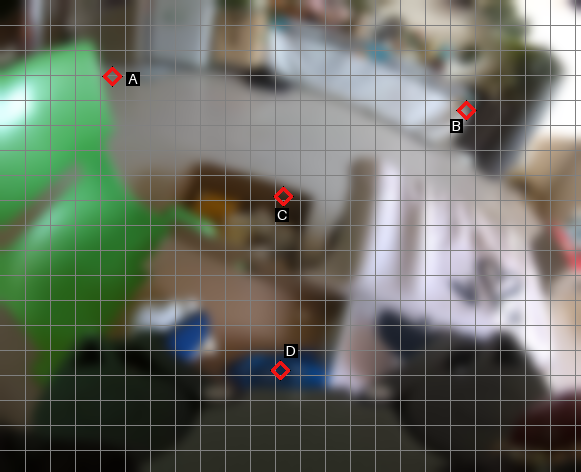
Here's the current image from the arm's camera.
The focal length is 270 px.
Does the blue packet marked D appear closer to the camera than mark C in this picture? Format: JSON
{"value": true}
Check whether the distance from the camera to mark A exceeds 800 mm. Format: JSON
{"value": true}
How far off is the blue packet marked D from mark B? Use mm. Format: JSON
{"value_mm": 1533}
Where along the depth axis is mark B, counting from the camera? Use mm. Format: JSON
{"value_mm": 1096}
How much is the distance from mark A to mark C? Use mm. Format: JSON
{"value_mm": 1680}
